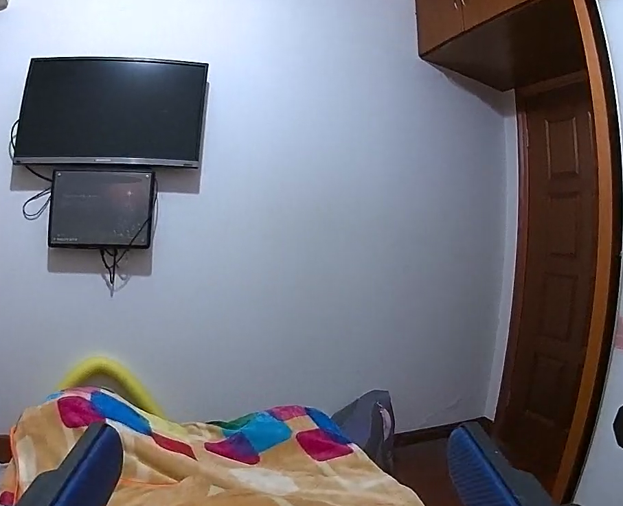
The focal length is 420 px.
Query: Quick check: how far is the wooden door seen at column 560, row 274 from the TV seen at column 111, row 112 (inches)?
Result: 84.5 in
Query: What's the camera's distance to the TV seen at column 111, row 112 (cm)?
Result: 139.6 cm
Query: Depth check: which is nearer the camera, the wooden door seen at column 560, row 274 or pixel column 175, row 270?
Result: Pixel column 175, row 270
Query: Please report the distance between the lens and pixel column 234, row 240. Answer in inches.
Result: 65.6 in
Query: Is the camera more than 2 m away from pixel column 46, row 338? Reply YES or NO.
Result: NO
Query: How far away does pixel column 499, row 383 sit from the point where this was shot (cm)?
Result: 220.2 cm
